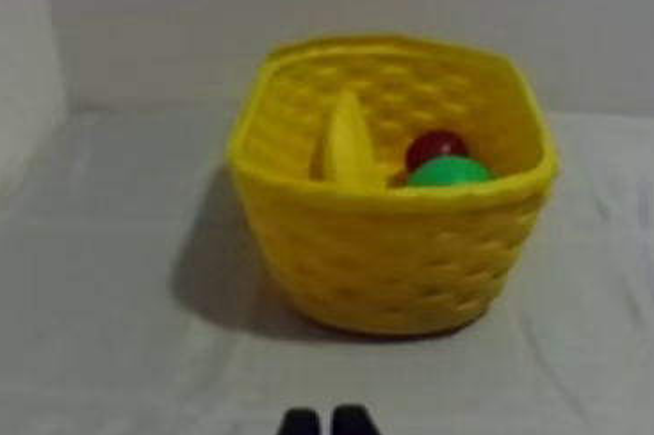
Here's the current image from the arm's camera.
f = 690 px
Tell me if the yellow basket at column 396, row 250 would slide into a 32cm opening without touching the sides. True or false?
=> true
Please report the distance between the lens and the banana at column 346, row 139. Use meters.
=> 0.515m, roughly.
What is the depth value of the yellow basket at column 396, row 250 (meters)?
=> It's 0.348m away.
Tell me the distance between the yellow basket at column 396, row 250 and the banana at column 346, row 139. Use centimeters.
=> About 18.8cm.
